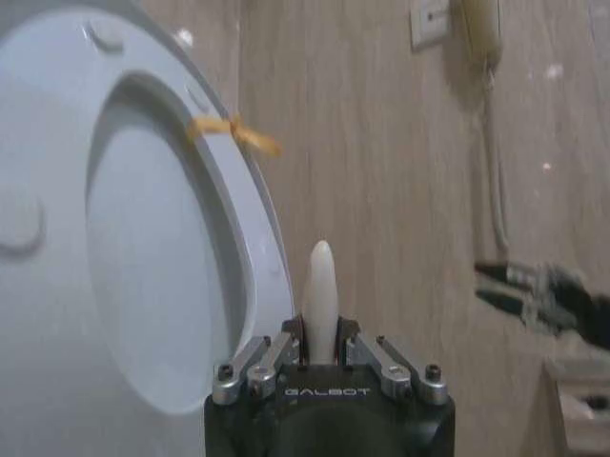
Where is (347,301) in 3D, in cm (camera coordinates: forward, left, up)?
(73.5, -9.0, -12.0)

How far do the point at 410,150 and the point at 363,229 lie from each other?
0.17 metres

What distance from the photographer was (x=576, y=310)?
14.62 inches

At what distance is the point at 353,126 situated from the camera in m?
0.78

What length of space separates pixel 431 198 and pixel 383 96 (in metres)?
0.23

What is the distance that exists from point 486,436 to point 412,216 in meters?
0.35

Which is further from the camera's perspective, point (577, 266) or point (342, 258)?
point (342, 258)

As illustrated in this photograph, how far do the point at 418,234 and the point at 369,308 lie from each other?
0.17 meters

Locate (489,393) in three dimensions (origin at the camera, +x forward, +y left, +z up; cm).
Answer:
(57.8, -34.0, -22.6)

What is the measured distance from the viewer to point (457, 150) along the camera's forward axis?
2.154ft

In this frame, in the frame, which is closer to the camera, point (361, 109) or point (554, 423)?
point (554, 423)

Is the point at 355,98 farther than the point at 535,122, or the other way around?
the point at 355,98

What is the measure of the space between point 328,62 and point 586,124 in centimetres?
57.4

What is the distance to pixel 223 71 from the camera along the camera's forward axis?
86.8 cm

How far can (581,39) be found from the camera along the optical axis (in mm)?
577

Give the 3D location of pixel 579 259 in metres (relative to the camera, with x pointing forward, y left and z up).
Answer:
(0.541, -0.478, -0.033)

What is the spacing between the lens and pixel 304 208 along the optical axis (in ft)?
2.69

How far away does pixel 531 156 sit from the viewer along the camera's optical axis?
59.2 centimetres

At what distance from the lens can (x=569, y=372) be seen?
50.9 centimetres

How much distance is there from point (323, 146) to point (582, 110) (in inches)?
20.96

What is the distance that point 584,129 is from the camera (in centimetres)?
55.9
